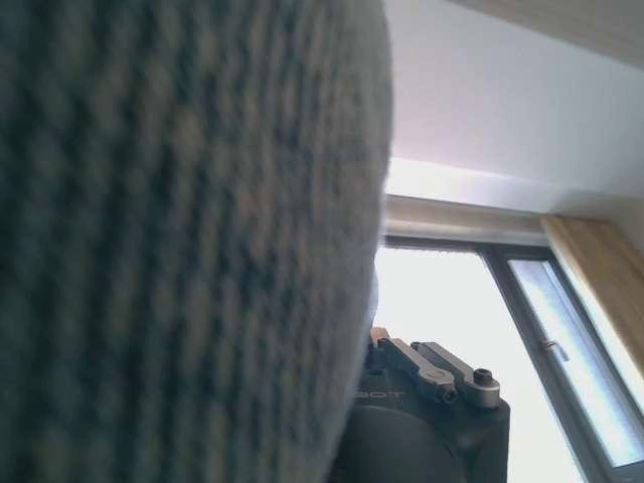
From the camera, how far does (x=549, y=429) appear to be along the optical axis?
1.498m

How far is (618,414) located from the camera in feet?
5.254

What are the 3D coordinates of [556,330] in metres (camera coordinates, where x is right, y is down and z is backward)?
(1.069, 0.393, -1.751)

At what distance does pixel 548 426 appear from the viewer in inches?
59.23

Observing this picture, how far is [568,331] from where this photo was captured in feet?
5.728

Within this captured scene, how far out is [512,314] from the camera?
67.63 inches

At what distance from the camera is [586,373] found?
1675 millimetres

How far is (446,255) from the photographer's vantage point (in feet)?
5.801

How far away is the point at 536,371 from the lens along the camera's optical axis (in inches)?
63.11

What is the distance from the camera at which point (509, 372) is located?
1.599 meters
